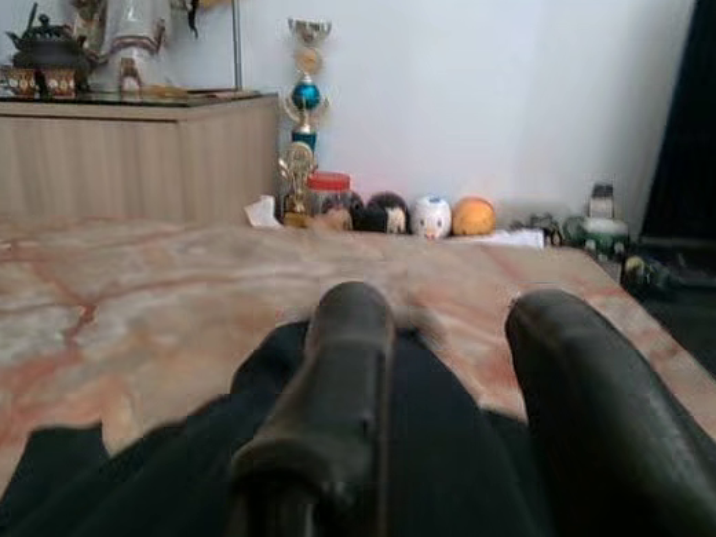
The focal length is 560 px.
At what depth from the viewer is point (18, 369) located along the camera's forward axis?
0.369 metres

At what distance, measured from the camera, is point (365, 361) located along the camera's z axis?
0.074 metres

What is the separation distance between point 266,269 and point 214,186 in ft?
1.258

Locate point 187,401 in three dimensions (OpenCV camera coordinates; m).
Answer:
(-0.104, 0.081, 0.339)

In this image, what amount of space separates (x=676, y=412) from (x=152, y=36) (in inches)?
47.28

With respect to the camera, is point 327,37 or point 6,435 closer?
point 6,435

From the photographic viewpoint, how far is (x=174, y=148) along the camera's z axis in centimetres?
82.1

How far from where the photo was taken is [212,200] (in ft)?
2.996

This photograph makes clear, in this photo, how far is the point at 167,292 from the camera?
0.510 metres

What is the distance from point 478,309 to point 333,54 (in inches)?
37.66

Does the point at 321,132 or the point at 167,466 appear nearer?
the point at 167,466

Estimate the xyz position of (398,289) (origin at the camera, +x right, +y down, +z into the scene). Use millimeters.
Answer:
(40, 20, 538)

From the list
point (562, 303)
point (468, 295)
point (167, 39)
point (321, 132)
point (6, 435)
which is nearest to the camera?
point (562, 303)

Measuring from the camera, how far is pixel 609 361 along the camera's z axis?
7.2cm

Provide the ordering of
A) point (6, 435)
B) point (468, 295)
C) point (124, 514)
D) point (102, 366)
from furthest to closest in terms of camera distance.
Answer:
1. point (468, 295)
2. point (102, 366)
3. point (6, 435)
4. point (124, 514)

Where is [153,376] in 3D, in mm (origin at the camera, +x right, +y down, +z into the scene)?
(-135, 71, 365)

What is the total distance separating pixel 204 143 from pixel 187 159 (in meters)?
0.057

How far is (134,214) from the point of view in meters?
0.850

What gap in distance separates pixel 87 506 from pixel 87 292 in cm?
38.6

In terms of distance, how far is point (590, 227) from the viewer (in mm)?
1300

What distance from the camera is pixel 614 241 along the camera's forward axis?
1.283 meters

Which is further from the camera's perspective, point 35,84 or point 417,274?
point 35,84

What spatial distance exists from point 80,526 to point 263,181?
106.3 cm
